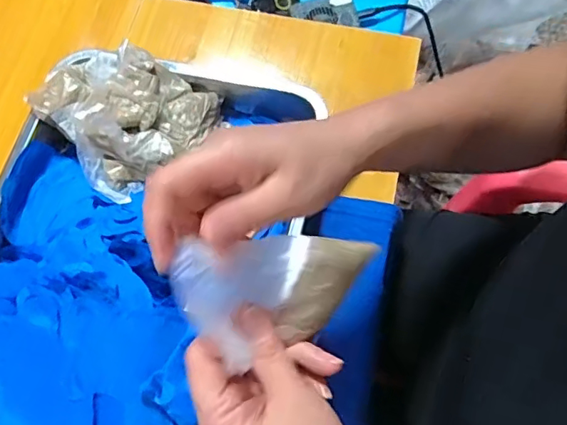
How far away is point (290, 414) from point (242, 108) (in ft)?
1.013

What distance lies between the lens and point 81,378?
0.351m

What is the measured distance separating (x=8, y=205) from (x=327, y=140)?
320 millimetres

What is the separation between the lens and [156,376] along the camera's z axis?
345mm

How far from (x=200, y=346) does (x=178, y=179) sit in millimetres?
88

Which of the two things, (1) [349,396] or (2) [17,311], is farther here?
(1) [349,396]

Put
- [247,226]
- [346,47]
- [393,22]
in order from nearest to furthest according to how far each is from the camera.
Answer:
[247,226], [346,47], [393,22]

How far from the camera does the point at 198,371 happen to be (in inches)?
10.20

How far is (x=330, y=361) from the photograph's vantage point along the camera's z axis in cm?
27.1

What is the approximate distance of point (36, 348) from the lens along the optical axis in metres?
0.358

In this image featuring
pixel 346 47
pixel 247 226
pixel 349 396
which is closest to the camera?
pixel 247 226

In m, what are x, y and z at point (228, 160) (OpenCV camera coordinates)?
(-0.027, -0.025, 0.248)

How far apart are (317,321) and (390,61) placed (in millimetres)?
365

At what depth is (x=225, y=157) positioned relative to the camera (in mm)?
248

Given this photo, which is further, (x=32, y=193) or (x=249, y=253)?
(x=32, y=193)

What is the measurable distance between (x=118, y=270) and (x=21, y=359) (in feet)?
0.293

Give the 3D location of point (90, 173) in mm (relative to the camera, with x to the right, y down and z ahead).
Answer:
(-169, -34, 442)

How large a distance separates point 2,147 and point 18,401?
290 millimetres

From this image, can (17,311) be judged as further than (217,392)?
Yes

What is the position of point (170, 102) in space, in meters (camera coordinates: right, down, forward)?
(-0.102, -0.100, 0.458)

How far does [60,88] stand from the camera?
1.505ft

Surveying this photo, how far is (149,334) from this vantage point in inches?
14.02

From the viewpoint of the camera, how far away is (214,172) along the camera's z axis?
247 mm
